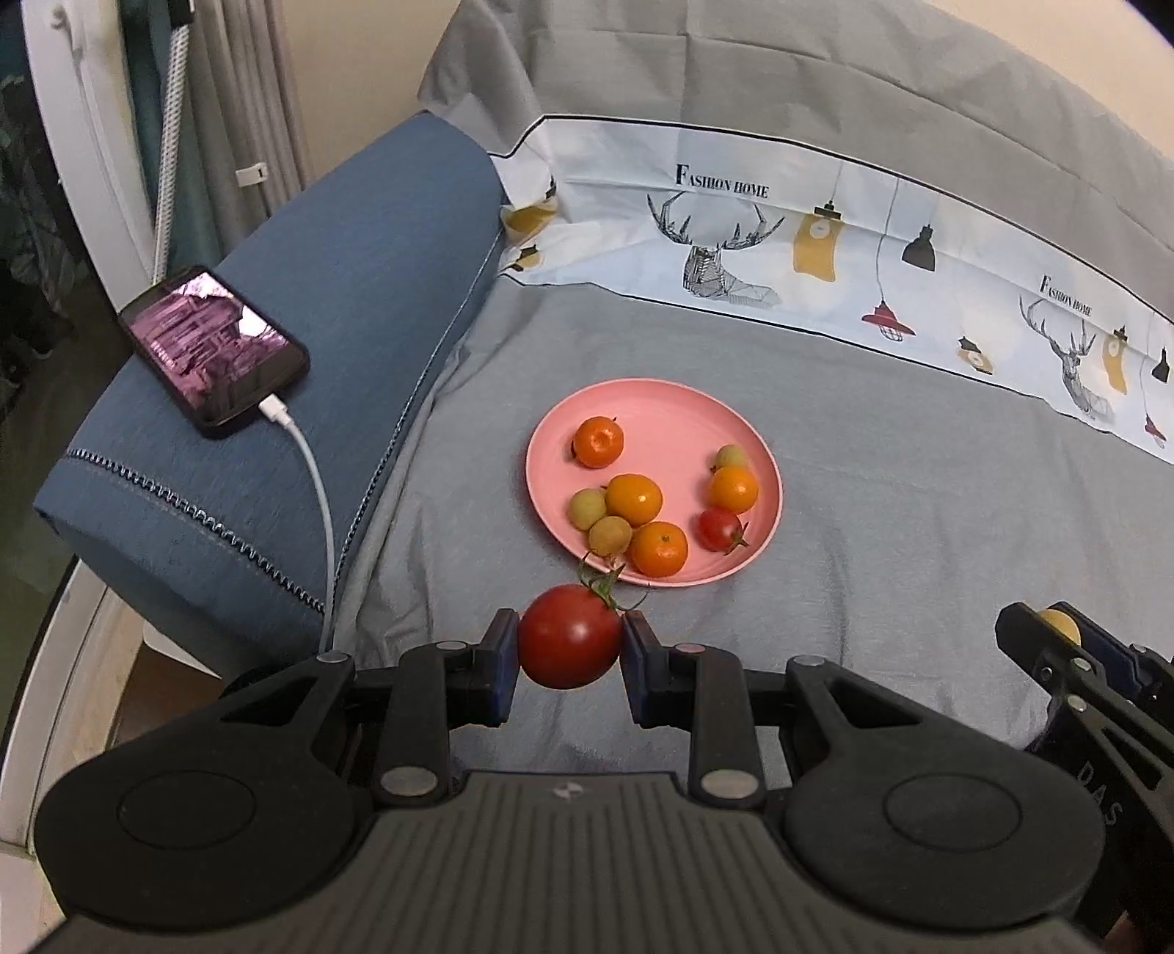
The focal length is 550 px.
When adding a border on one side to centre the phone, which side gets the border, right or left?
left
When pixel columns are numbered from the left, which object has the smaller column index, the phone or the small red tomato at pixel x=719, y=528?
the phone
Sliding a ruler held flat across the picture from its top edge downward, which of the small red tomato at pixel x=719, y=528 or the phone does the ruler reach first?
the phone
